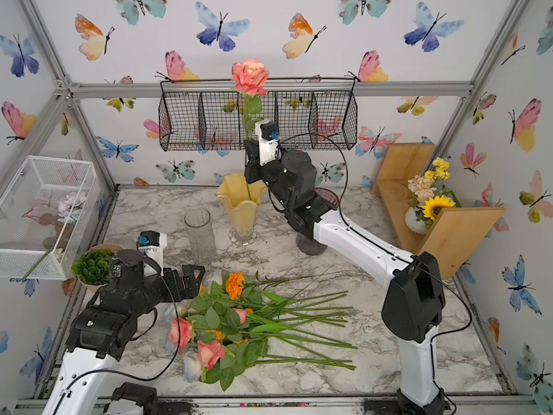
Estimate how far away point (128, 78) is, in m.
0.95
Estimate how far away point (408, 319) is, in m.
0.51
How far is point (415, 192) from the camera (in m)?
0.89
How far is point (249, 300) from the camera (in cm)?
91.1
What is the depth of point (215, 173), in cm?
122.1
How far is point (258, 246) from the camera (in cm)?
107.0
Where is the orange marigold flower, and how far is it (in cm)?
(235, 282), 88.0 cm
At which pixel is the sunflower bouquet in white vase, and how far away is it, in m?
(427, 202), 0.838 m
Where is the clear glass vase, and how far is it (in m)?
(198, 220), 0.955 m
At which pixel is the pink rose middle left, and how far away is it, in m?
(182, 329), 0.766 m
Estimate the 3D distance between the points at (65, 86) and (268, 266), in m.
0.79
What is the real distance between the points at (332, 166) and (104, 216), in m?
0.86
